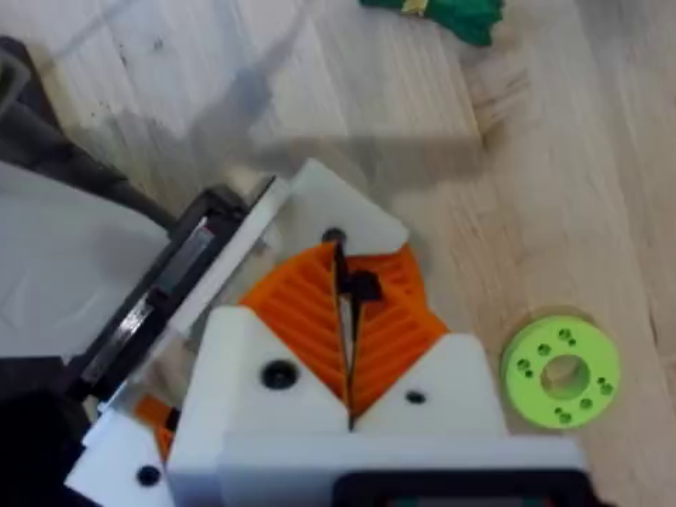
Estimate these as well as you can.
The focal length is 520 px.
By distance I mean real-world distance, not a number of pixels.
Prompt: What's the spatial distance between point (585, 344) and point (433, 375)? Roughly is fine.
Response: About 31 cm

Prompt: delta depth point (16, 121) vs point (433, 375)? Roughly is fine.
Response: About 6 cm

Prompt: How far is point (114, 268) from me, looking through this camera? Roughly is fine.
Response: About 18 cm

Prompt: Estimate how far from the lens point (452, 216) is. Roughly is fine.
Response: About 39 cm

